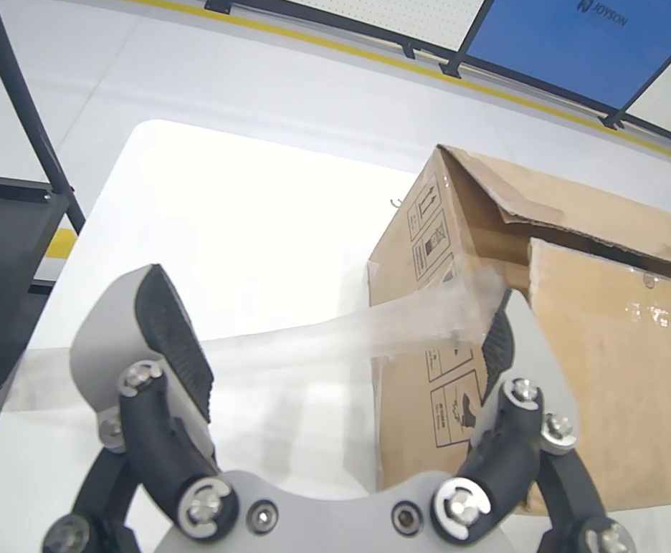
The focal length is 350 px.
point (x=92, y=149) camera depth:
1.130 metres
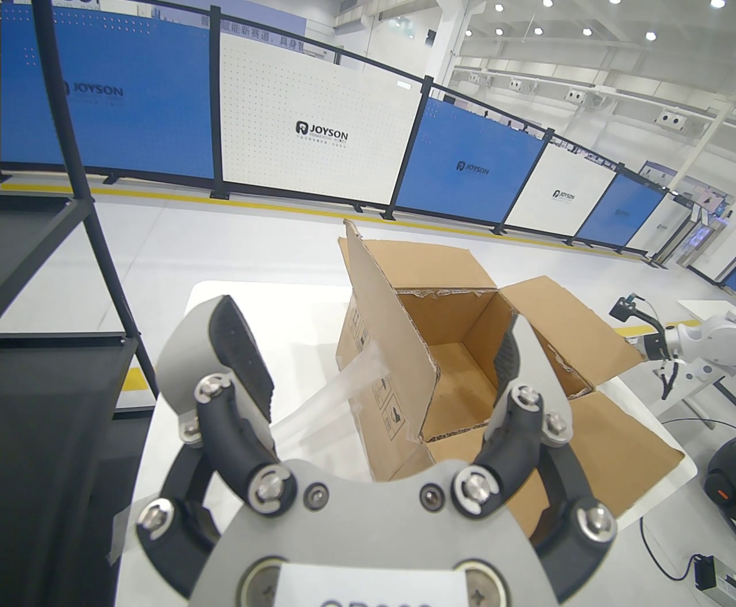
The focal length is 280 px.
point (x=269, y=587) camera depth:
0.049 metres
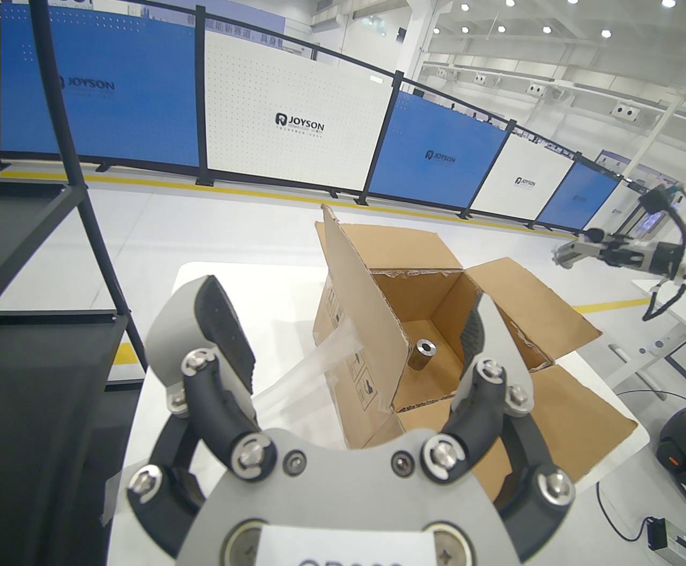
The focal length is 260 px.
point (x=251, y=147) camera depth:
2.064 metres
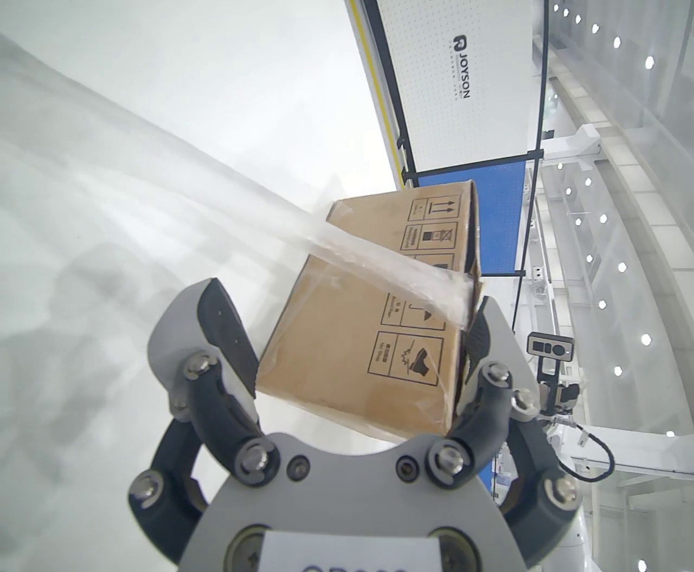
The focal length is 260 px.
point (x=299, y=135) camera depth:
0.267 metres
